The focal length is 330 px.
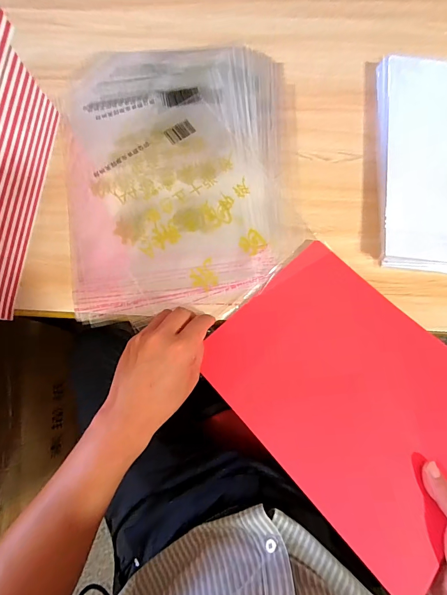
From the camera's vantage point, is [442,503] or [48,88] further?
[48,88]

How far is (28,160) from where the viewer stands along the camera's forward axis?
0.408 m

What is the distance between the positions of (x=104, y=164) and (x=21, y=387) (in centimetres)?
64.5

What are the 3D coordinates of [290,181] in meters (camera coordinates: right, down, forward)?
(0.089, -0.152, 0.434)

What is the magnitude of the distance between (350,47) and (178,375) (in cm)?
54.4

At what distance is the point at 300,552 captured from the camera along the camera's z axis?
0.331 m

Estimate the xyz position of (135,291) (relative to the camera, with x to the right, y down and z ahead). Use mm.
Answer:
(-107, -7, 401)

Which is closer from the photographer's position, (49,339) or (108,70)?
(108,70)

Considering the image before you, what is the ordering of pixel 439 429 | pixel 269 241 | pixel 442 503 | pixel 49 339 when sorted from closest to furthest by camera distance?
pixel 442 503
pixel 439 429
pixel 269 241
pixel 49 339

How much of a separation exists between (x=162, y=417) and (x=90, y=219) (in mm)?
267

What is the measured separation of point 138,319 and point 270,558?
0.914 ft

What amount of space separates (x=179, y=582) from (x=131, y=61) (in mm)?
658

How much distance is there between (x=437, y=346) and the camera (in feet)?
1.108

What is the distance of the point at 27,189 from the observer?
0.409 metres

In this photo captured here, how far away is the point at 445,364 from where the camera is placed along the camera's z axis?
0.333 m

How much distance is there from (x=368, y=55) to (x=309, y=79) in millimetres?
102

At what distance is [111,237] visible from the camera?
0.415 meters

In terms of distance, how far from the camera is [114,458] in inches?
11.46

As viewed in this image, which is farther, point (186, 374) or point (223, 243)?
point (223, 243)

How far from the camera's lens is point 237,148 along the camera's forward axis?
445 mm

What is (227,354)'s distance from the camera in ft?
1.213

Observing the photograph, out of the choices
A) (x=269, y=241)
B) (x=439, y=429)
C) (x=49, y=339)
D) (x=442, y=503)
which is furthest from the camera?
(x=49, y=339)

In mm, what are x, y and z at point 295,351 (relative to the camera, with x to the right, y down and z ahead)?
(82, 61, 375)
